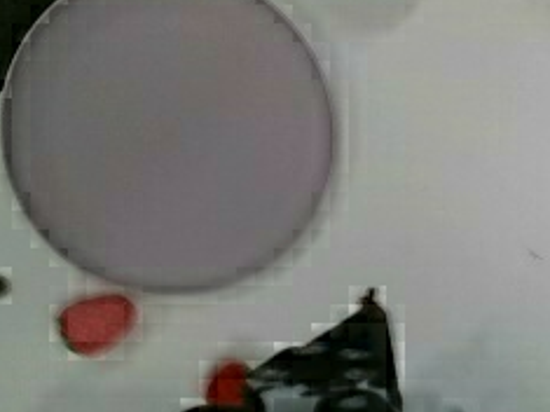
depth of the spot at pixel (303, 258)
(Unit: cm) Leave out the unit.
51
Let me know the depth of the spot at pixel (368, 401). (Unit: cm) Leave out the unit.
11
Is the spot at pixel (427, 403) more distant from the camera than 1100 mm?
no
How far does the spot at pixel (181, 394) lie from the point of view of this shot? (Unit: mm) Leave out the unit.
518
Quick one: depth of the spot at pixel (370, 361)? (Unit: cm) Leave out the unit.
13
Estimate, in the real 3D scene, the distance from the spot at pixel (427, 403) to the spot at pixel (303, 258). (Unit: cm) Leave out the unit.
13
